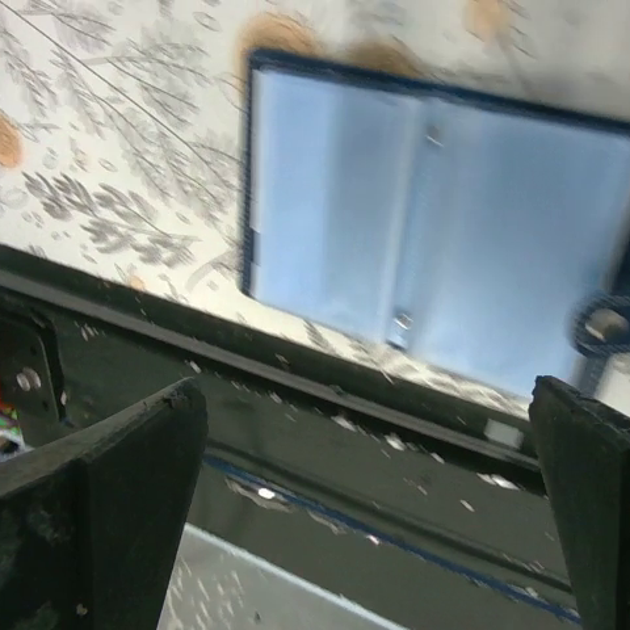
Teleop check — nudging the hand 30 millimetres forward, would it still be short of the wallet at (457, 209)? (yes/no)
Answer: Yes
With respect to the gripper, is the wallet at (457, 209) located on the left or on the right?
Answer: Right
